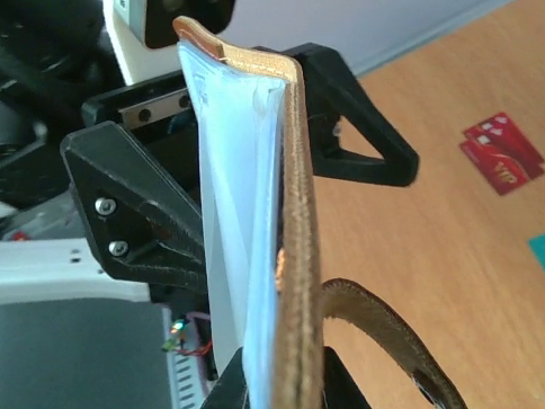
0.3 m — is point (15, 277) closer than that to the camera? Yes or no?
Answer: No.
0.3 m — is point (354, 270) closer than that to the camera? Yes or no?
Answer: No.
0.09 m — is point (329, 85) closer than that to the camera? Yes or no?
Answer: No.
